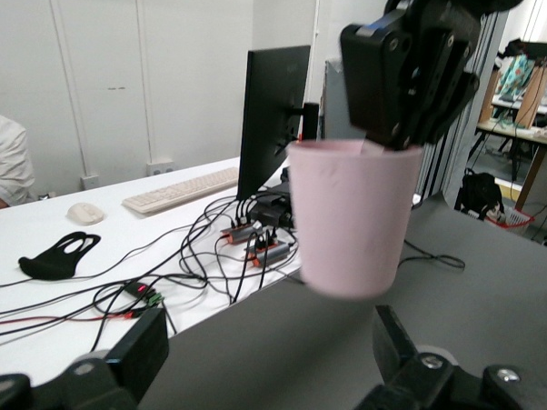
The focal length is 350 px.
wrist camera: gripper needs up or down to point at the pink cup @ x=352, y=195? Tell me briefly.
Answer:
The answer is up.
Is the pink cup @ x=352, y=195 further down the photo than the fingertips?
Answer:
No.
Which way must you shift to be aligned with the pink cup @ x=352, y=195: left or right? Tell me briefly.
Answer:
That's right.
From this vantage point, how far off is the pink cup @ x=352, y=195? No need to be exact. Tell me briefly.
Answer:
Its depth is about 22 centimetres.
